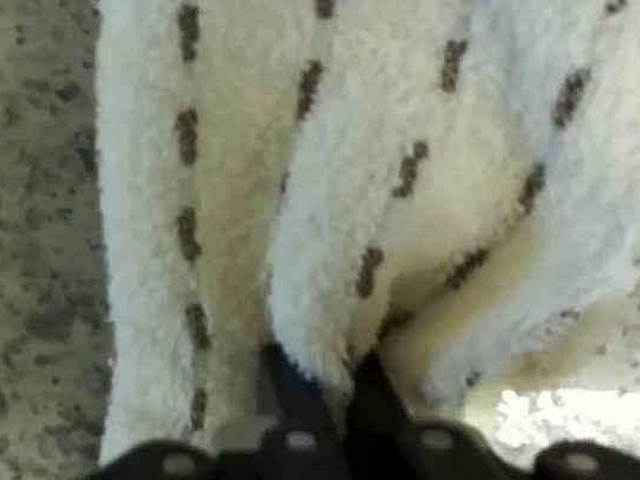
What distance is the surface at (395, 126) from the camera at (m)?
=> 0.148 meters.
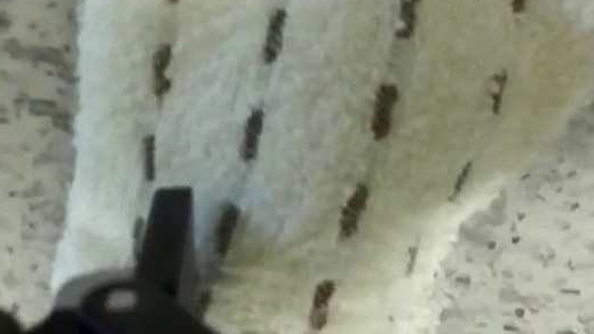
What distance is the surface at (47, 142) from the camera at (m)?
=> 0.187 meters.
